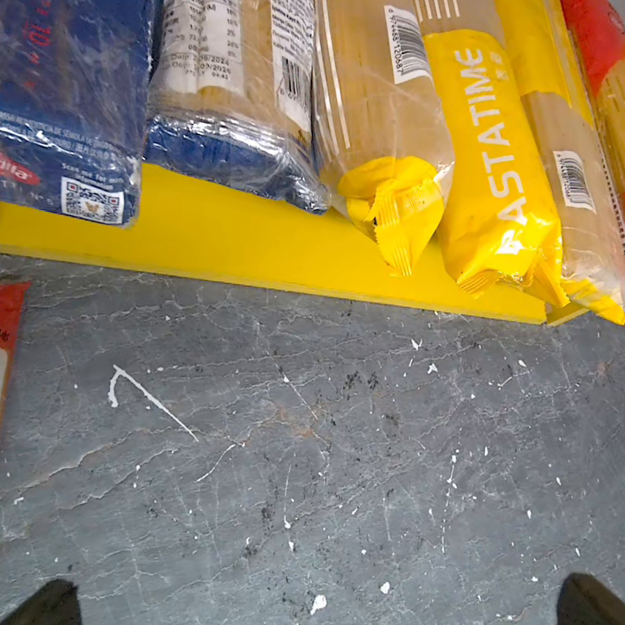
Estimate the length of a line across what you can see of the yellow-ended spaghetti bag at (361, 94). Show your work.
Actual size ≈ 5.5 cm
Edges: (315, 100), (434, 86)
Size in pixels = √((434 − 315)² + (100 − 86)²) = 120 px
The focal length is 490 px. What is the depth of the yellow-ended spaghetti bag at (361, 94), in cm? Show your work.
Distance = focal length × actual size / size in pixels = 490 × 5.5 / 120 = 22.5 cm
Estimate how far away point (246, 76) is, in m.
0.203
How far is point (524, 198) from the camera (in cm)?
24.4
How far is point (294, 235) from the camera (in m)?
0.392
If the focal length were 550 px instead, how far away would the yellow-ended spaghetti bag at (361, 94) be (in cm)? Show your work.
Distance = focal length × actual size / size in pixels = 550 × 5.5 / 120 = 25.2 cm
